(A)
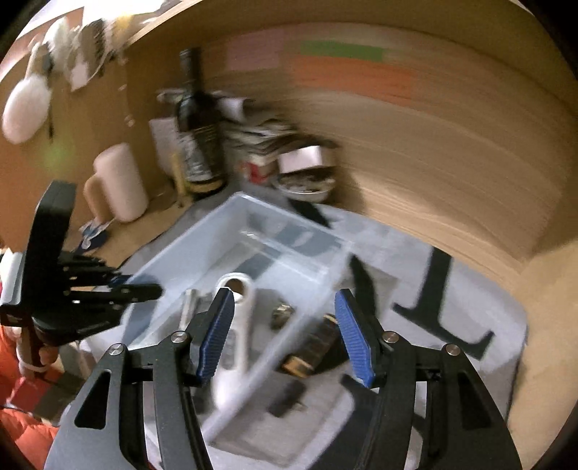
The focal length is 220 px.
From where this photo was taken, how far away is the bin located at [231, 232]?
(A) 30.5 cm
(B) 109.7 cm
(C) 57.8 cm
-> A
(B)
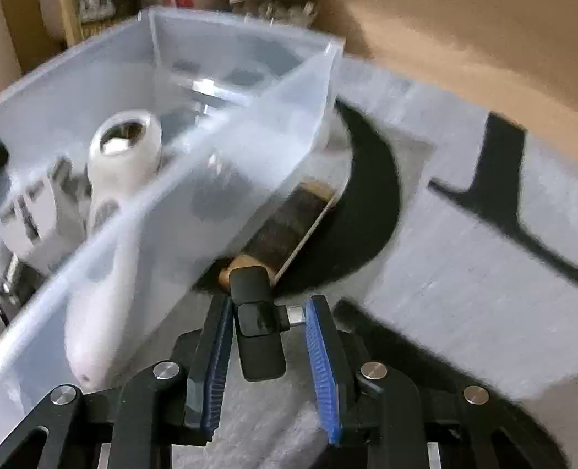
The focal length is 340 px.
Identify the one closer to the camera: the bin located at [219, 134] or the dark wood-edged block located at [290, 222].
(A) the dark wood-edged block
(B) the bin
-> B
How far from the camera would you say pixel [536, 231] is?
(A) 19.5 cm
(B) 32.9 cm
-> A
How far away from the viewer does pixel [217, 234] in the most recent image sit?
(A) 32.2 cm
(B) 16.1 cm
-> B
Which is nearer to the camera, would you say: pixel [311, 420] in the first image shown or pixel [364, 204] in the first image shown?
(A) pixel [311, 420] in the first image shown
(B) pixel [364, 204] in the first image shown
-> A
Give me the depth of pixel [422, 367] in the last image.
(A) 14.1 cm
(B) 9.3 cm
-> A
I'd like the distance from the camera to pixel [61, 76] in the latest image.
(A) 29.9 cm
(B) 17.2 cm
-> B
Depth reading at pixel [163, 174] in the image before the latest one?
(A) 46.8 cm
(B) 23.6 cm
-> A
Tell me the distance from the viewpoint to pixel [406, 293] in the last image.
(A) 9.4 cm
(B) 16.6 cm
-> B
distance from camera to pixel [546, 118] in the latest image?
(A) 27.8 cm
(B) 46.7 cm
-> A
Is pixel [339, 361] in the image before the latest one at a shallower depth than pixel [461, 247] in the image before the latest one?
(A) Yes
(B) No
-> A
